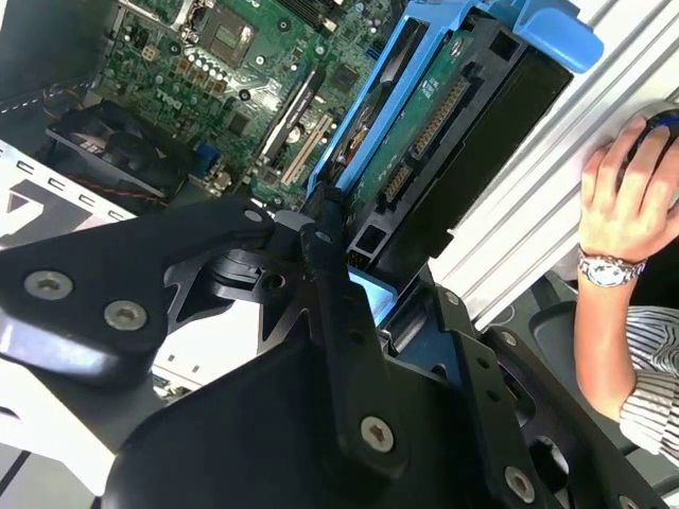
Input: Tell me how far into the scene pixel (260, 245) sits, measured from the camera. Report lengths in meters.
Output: Roughly 0.113m.
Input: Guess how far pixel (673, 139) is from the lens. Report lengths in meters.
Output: Roughly 0.390m.
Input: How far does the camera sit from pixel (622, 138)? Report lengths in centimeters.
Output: Roughly 41.6cm.
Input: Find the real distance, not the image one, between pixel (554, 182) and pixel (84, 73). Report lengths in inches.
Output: Roughly 19.5in.
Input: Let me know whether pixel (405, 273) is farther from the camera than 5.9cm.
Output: Yes.
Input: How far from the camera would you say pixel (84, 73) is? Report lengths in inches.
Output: Roughly 15.3in.
